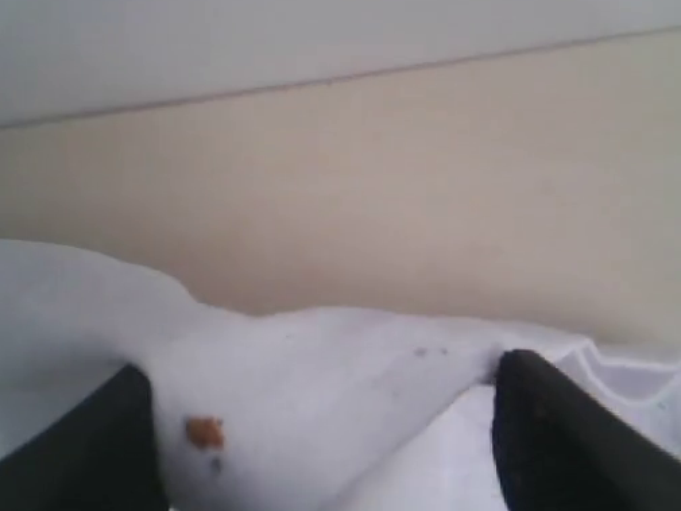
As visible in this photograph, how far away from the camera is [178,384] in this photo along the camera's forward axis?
4.37 inches

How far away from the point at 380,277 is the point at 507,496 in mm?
200

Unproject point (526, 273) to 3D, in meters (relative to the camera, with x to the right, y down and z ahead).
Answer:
(0.077, 0.007, 0.277)

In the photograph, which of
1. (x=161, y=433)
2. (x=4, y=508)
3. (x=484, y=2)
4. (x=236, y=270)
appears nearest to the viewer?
(x=4, y=508)

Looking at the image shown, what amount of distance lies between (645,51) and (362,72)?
0.135 metres

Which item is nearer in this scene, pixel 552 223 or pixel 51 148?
pixel 552 223

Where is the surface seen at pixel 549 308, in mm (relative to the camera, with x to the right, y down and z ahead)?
(84, 21, 270)

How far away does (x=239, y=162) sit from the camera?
370 millimetres

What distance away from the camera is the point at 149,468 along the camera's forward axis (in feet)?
0.338

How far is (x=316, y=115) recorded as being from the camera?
348mm

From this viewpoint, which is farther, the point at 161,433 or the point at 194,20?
the point at 194,20

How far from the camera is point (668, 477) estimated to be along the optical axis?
7.9cm

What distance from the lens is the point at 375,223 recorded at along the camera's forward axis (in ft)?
1.045

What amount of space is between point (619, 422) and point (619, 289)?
178 millimetres

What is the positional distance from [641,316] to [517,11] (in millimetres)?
131

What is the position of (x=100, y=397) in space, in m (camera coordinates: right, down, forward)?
(-0.034, 0.020, 0.097)

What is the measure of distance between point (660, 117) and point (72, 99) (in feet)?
1.175

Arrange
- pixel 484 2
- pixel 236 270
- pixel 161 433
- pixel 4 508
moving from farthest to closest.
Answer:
pixel 236 270 > pixel 484 2 > pixel 161 433 > pixel 4 508

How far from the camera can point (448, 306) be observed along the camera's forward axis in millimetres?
292

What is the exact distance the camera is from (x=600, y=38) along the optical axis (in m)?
0.279

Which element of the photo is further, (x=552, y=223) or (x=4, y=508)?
(x=552, y=223)

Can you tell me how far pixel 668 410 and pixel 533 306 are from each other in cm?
6.0

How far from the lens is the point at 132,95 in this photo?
16.48 inches
